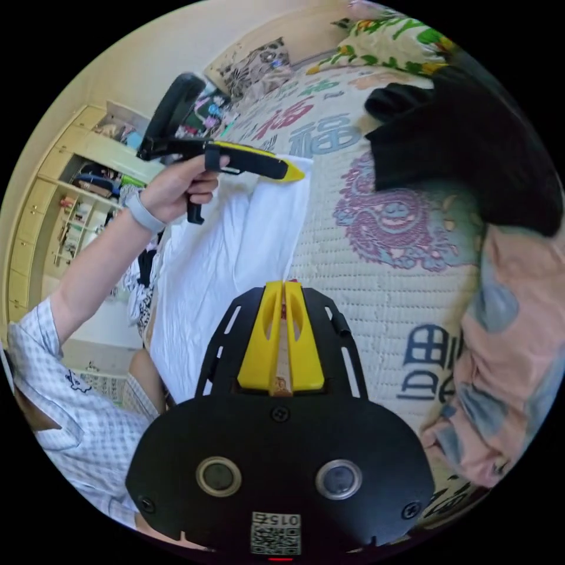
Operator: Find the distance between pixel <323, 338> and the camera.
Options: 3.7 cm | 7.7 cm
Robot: 7.7 cm
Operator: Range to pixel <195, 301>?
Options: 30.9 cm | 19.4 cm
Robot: 30.9 cm
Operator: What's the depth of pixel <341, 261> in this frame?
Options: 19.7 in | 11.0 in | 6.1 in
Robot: 6.1 in
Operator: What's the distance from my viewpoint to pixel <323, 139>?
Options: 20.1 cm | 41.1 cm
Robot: 20.1 cm
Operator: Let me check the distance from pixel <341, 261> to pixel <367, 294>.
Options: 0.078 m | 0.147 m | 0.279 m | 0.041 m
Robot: 0.041 m
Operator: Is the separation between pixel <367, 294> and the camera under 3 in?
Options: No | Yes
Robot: No
